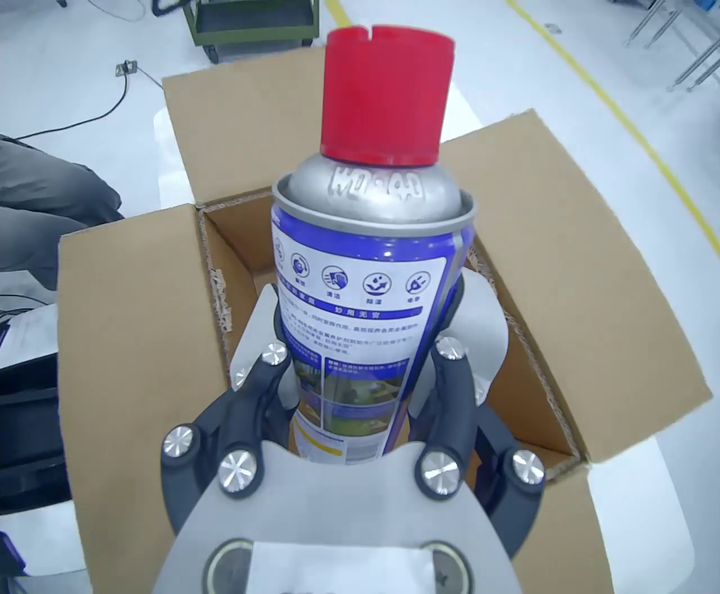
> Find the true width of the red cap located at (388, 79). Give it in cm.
That'd be about 3.2cm.
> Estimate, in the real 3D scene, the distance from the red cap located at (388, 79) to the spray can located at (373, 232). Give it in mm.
Roughly 35mm.
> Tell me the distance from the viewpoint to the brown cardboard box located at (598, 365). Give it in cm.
Looks like 19.3cm.
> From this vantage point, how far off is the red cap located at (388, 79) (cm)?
Somewhere near 6.0cm.
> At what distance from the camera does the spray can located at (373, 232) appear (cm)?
I'd estimate 6.4cm.
